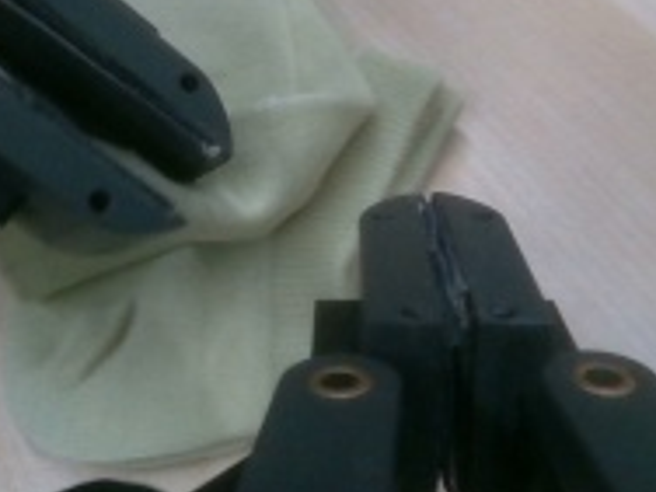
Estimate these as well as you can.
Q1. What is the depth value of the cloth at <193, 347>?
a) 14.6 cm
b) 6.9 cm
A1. a)

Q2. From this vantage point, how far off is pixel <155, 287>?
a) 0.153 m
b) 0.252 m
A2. a)

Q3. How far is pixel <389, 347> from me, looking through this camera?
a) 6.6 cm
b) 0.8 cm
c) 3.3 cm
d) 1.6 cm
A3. a)

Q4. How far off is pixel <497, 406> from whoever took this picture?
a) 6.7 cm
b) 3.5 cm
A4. a)

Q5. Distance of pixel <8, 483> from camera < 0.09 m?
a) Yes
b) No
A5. b)

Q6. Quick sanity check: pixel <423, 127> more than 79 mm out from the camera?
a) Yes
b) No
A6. a)

